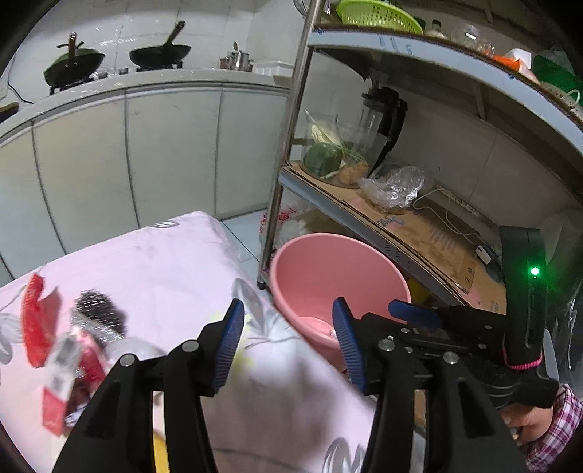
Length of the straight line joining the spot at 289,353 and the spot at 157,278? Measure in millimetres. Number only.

199

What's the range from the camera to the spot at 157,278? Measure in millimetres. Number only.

268

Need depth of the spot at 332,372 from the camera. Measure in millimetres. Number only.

212

